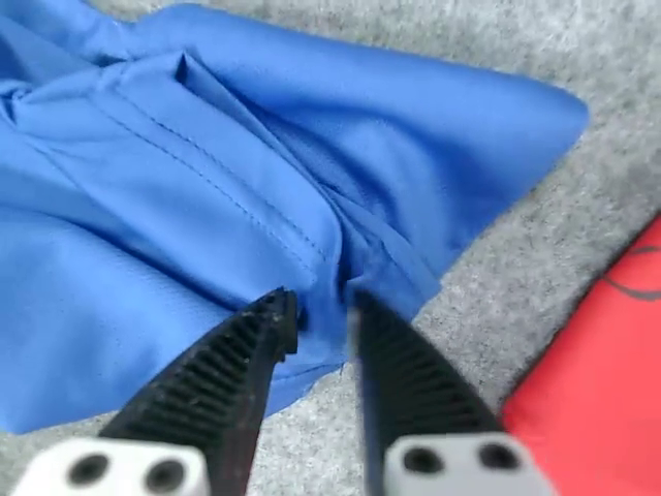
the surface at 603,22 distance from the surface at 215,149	11.6 cm
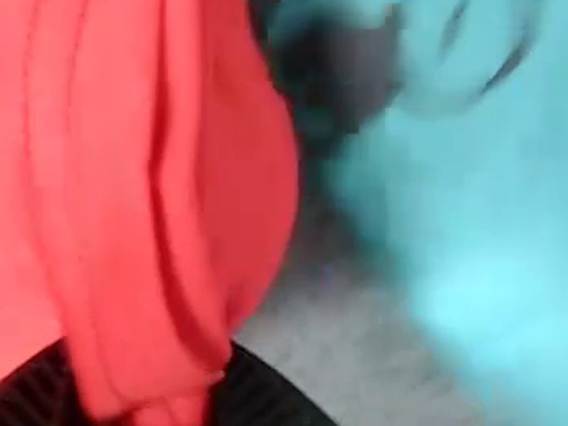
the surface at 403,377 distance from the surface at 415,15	8.3 cm
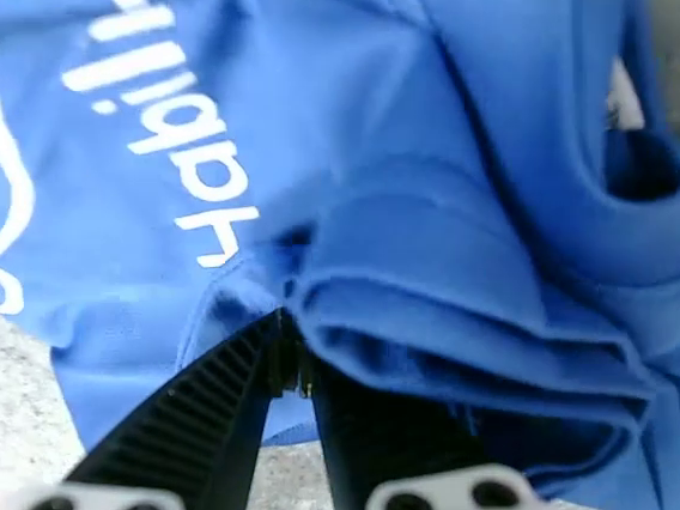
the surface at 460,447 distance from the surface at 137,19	9.8 cm
